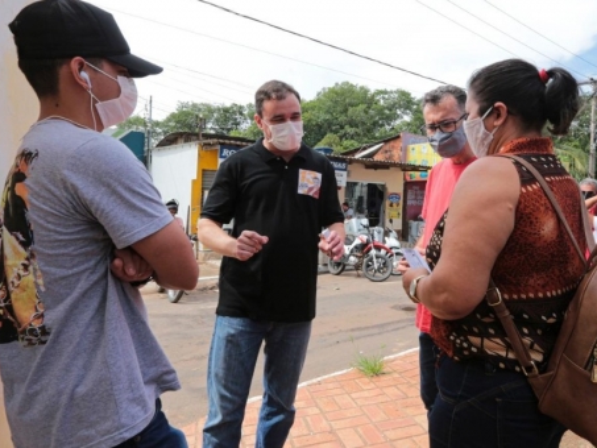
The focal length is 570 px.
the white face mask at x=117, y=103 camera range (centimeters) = 133
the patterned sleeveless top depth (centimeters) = 132
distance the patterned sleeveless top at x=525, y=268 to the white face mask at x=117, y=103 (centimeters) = 103
